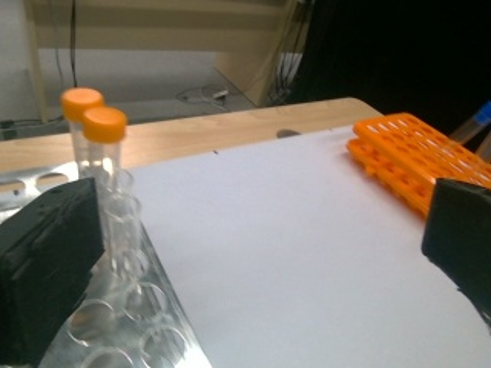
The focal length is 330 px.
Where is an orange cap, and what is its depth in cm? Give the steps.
Position in the image: (79, 98)
Edges: (62, 105), (103, 105)
Span in the image = 103 - 62 = 41 px
Actual span ≈ 2.1 cm
Depth = focal length × actual span / span in the image = 330 × 2.1 / 41 = 16.9 cm
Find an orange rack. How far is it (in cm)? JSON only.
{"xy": [404, 152], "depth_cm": 38.1}
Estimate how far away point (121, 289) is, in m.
0.16
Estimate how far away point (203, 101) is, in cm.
192.8
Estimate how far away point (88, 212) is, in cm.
8.2
